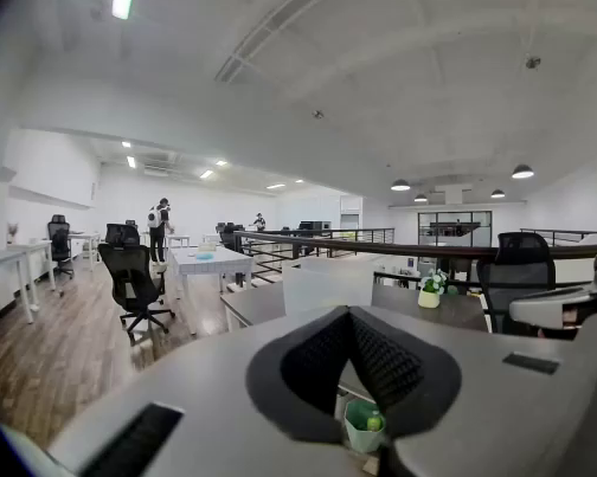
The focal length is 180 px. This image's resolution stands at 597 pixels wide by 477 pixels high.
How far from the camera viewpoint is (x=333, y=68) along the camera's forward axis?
6.559 ft

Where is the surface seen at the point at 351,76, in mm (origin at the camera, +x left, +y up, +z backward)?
(-716, 2651, -2136)

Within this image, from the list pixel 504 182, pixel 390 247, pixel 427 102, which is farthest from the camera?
pixel 504 182

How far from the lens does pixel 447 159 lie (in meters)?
3.811

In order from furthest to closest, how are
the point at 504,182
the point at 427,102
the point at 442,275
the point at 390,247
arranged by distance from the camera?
the point at 504,182, the point at 427,102, the point at 390,247, the point at 442,275

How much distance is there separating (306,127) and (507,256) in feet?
13.029

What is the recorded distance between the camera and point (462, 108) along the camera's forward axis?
194.3 cm

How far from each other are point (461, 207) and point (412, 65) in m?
5.550

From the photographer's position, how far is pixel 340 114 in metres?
3.175

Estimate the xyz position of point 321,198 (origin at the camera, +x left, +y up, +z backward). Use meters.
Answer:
(-0.830, 1.493, -6.466)

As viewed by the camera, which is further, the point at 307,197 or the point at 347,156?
the point at 307,197

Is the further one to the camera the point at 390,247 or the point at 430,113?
the point at 430,113

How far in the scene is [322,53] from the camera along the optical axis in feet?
5.810

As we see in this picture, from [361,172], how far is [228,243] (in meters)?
4.240

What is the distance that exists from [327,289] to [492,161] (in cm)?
640.5

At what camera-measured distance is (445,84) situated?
5.403 feet

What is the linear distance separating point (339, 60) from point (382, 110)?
4.855 feet

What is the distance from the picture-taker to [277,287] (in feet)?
3.857

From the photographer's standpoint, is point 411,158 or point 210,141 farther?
point 411,158

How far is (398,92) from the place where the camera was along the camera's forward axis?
2.229m

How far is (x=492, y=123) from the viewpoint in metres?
1.863

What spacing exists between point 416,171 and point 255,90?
5.534 metres

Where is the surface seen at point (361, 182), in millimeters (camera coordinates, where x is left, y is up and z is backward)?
(-1960, 1760, -5188)
